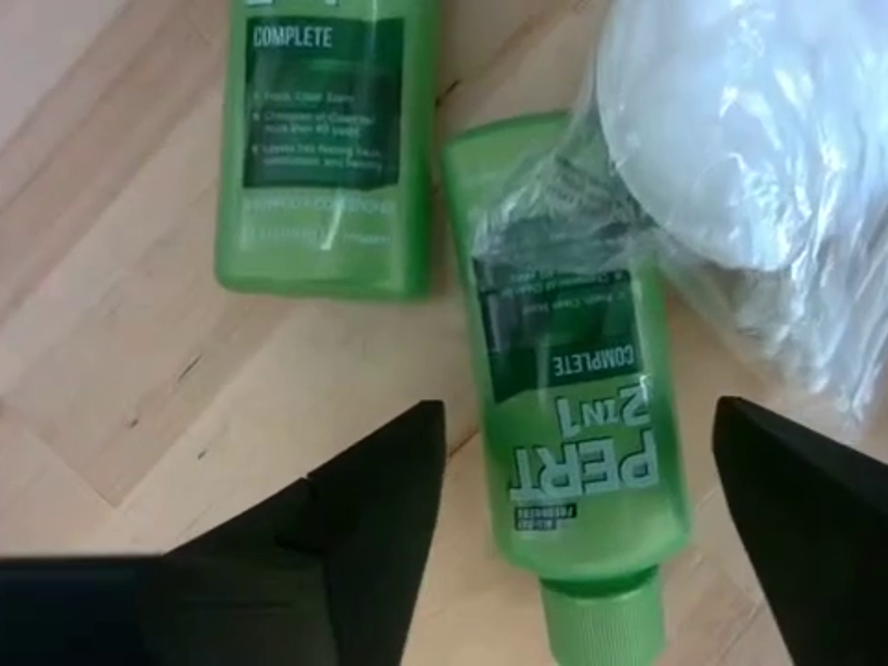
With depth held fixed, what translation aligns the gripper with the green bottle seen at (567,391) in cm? Left: 0.5cm, up: 1.2cm
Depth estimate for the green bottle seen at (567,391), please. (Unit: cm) Approximately 9.9cm
